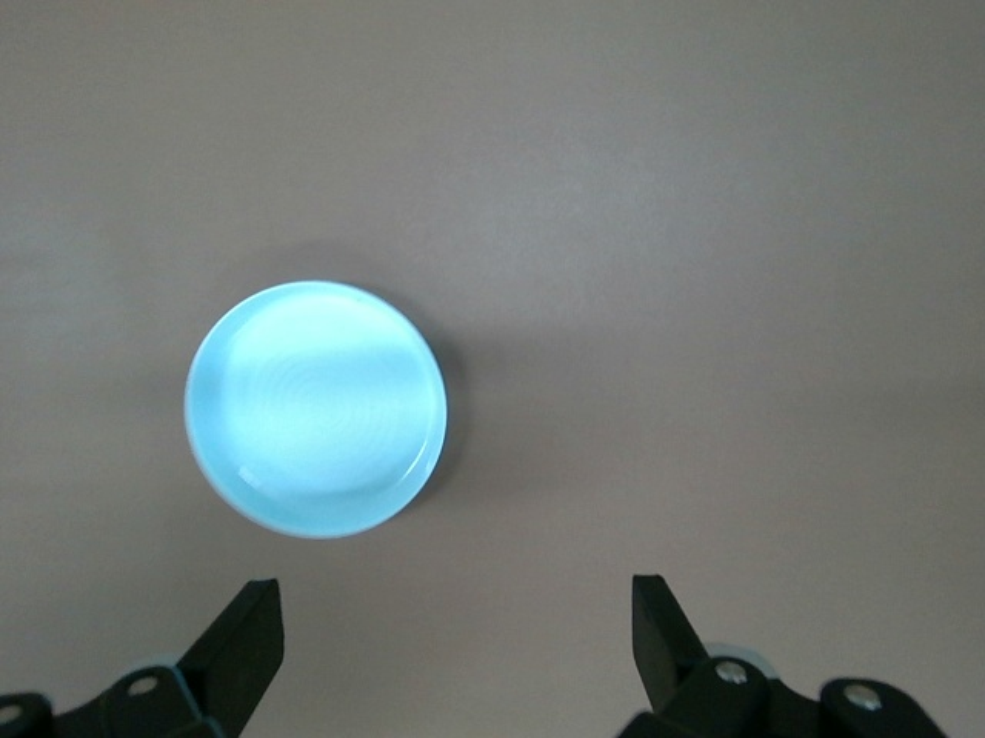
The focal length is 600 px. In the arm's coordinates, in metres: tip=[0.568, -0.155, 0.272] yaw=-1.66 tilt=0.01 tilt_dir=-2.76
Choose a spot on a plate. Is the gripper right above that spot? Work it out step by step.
Plate: pixel (316, 403)
Going straight down, the gripper lands at: (475, 404)
Offset right in the picture ≈ -0.117 m
Offset up in the picture ≈ 0.003 m
Picture right, in the arm's axes = (cos(yaw), sin(yaw)) = (cos(-1.66), sin(-1.66)) = (-0.089, -0.996)
Picture up, in the arm's axes = (-sin(yaw), cos(yaw)) = (0.996, -0.089)
Move = offset right * picture right + offset up * picture up = -0.117 * (-0.089, -0.996) + 0.003 * (0.996, -0.089) = (0.013, 0.116) m
New position = tip + move = (0.568, -0.155) + (0.013, 0.116) = (0.581, -0.039) m
Distance to move = sqrt(0.013^2 + 0.116^2) = 0.117 m
Lined up (within 0.02 m)? 0.117 >= 0.02, so no
